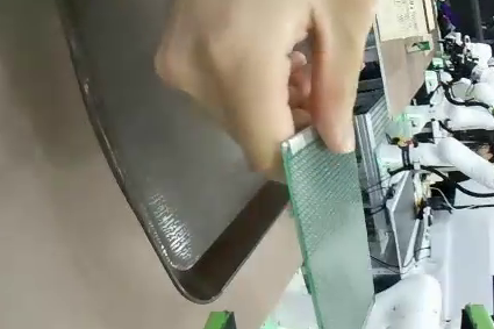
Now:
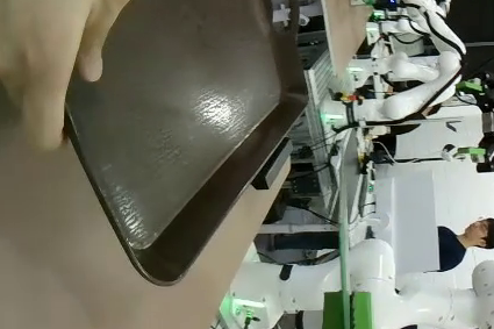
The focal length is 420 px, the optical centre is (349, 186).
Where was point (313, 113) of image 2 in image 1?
[369, 156]
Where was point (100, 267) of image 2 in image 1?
[141, 269]
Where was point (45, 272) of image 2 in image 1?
[88, 264]
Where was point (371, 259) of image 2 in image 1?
[415, 292]
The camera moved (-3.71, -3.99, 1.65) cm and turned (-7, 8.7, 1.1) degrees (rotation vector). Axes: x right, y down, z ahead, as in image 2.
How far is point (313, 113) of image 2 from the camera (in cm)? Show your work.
Same point in image 1: (369, 156)
Lens distortion: small
Corrected for the turn = (369, 156) rotated by (7, -8.7, -1.1) degrees = (304, 104)
Parallax in x = 304 − 313 = -9 px, too small to triangulate
Depth ≈ 183.1 cm
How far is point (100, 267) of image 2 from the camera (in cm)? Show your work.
Same point in image 1: (141, 269)
Lens distortion: too large to triangulate
Depth ≈ 41.0 cm
